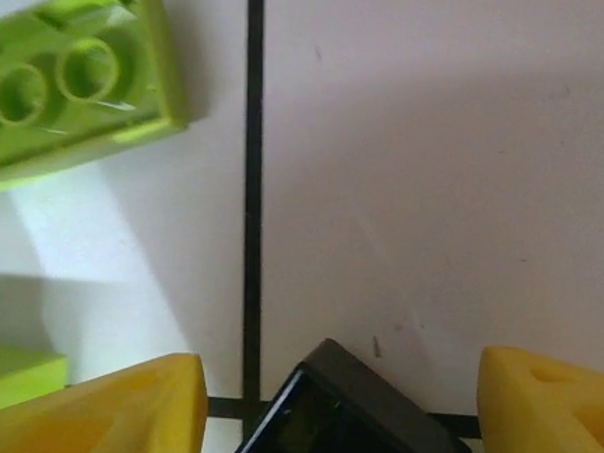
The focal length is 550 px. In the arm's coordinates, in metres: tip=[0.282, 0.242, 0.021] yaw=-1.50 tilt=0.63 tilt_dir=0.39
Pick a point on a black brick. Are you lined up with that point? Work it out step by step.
Black brick: at (341, 445)
Where the gripper would land, going straight down: (338, 381)
Offset right in the picture ≈ 0.003 m
Offset up in the picture ≈ -0.006 m
Picture right, in the arm's axes = (cos(yaw), sin(yaw)) = (cos(-1.50), sin(-1.50)) = (0.071, -0.997)
Picture up, in the arm's axes = (-sin(yaw), cos(yaw)) = (0.997, 0.071)
Move = offset right * picture right + offset up * picture up = 0.003 * (0.071, -0.997) + (-0.006) * (0.997, 0.071) = (-0.006, -0.003) m
Goal = tip + move = (0.282, 0.242) + (-0.006, -0.003) = (0.276, 0.239) m
Distance to move = sqrt((-0.006)^2 + (-0.003)^2) = 0.007 m
Lined up (within 0.02 m)? 0.007 < 0.02, so yes
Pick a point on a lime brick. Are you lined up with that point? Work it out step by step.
Lime brick: at (27, 104)
Where the gripper would land, going straight down: (338, 381)
Offset right in the picture ≈ -0.063 m
Offset up in the picture ≈ 0.054 m
Picture right, in the arm's axes = (cos(yaw), sin(yaw)) = (cos(-1.50), sin(-1.50)) = (0.071, -0.997)
Picture up, in the arm's axes = (-sin(yaw), cos(yaw)) = (0.997, 0.071)
Move = offset right * picture right + offset up * picture up = -0.063 * (0.071, -0.997) + 0.054 * (0.997, 0.071) = (0.049, 0.067) m
Goal = tip + move = (0.282, 0.242) + (0.049, 0.067) = (0.331, 0.309) m
Distance to move = sqrt(0.049^2 + 0.067^2) = 0.083 m
Lined up (within 0.02 m)? 0.083 >= 0.02, so no
